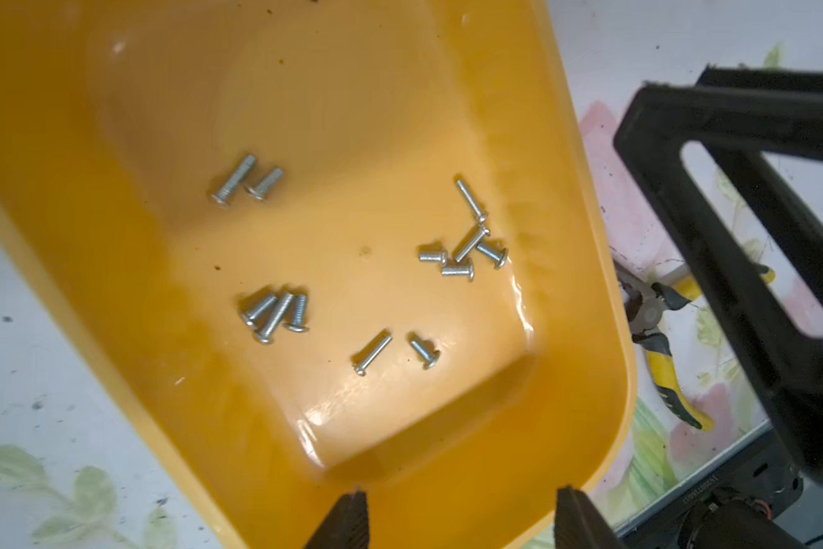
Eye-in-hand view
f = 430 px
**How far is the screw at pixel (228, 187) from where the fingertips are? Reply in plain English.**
About 146 millimetres.

